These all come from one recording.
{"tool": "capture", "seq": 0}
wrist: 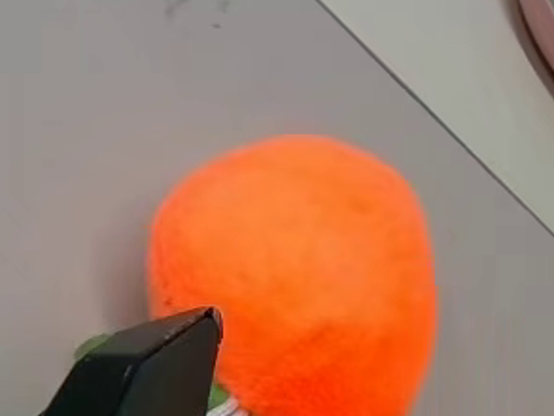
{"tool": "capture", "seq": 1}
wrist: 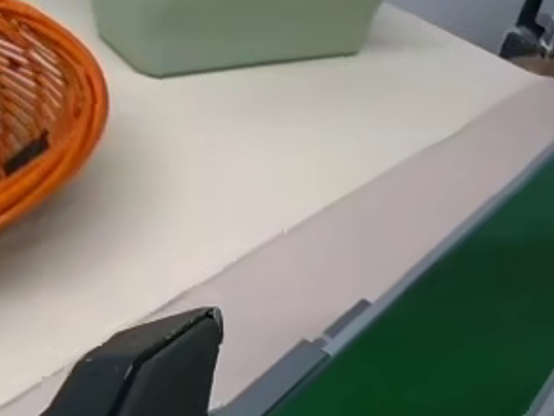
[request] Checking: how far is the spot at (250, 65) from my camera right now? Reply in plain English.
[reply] From the viewpoint of this photo, the spot at (250, 65) is 66.2cm away.
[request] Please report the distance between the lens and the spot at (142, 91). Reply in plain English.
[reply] The range from the camera to the spot at (142, 91) is 59.9cm.
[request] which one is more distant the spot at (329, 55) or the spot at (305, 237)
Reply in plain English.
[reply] In terms of distance to the camera, between the spot at (329, 55) and the spot at (305, 237) the larger belongs to the spot at (329, 55).
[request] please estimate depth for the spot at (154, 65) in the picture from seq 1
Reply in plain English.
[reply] The distance between the lens and the spot at (154, 65) in the picture from seq 1 is 60.1cm.
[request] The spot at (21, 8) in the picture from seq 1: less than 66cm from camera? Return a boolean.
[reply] True
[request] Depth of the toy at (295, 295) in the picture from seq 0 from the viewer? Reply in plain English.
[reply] Relative to the camera, the toy at (295, 295) in the picture from seq 0 sits at a depth of 14.8cm.
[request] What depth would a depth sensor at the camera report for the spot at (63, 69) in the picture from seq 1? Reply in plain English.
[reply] The spot at (63, 69) in the picture from seq 1 sits 47.3cm from the camera.
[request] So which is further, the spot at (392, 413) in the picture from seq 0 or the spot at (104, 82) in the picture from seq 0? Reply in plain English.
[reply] From the camera's viewpoint, the farther of the spot at (392, 413) in the picture from seq 0 and the spot at (104, 82) in the picture from seq 0 is the spot at (104, 82) in the picture from seq 0.
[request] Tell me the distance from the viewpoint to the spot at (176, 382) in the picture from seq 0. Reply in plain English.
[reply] Looking through the camera, the spot at (176, 382) in the picture from seq 0 is about 8.6cm away.
